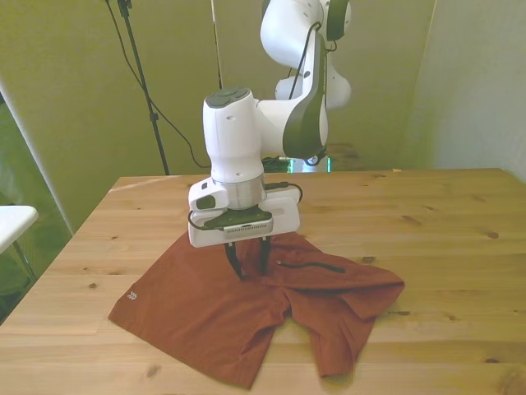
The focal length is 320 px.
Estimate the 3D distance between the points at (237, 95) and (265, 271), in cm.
33.7
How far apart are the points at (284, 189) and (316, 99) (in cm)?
15.8
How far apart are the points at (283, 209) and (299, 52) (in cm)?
28.9
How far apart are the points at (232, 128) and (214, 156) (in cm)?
5.5
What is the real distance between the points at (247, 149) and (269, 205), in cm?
11.7
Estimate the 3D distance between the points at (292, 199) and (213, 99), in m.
0.211
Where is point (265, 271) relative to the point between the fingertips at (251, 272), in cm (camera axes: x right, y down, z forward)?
2.8, -0.4, -1.0
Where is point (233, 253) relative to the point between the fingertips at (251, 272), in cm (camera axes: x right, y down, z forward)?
-3.2, -4.5, -4.0
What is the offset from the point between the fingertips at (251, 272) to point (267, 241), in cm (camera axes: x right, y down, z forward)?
3.2, -6.7, -4.1
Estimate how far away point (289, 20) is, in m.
0.595
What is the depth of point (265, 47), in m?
0.647
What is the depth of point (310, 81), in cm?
54.2
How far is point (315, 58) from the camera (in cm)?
56.0
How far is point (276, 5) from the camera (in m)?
0.615
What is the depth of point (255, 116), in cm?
47.8
